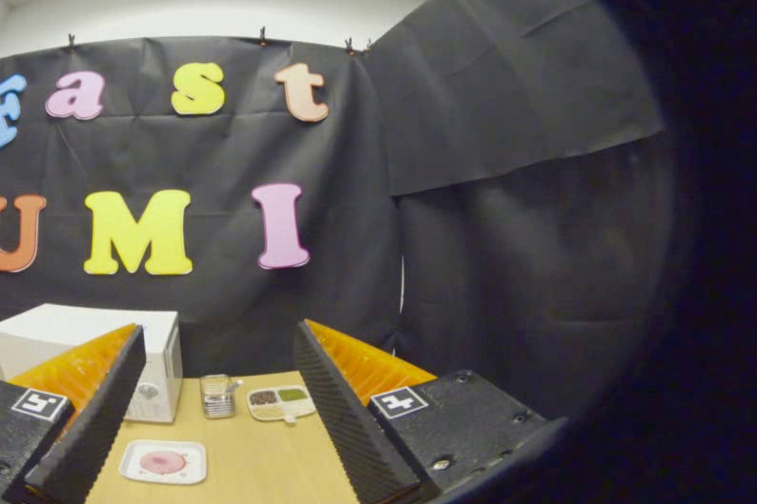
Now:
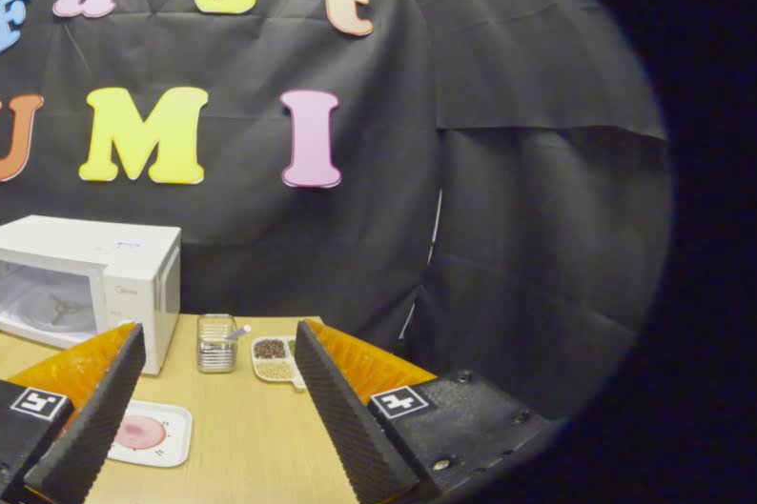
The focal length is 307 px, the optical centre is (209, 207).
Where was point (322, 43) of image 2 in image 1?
[284, 134]
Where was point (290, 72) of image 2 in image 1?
[258, 167]
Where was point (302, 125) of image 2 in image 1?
[272, 216]
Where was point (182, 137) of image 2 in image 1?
[171, 235]
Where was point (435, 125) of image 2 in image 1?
[389, 193]
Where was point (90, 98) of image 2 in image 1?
[87, 201]
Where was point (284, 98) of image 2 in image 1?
[254, 194]
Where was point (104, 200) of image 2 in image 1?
[108, 290]
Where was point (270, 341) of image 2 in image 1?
[262, 392]
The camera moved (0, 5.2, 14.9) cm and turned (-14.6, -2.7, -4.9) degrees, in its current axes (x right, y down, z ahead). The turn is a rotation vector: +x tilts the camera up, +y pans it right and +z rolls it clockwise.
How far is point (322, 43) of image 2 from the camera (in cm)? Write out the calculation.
Match in image 1: (284, 134)
Lens distortion: too large to triangulate
Estimated depth ≈ 74.0 cm
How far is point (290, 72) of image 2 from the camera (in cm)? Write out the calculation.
Match in image 1: (258, 167)
Lens distortion: too large to triangulate
Estimated depth ≈ 75.8 cm
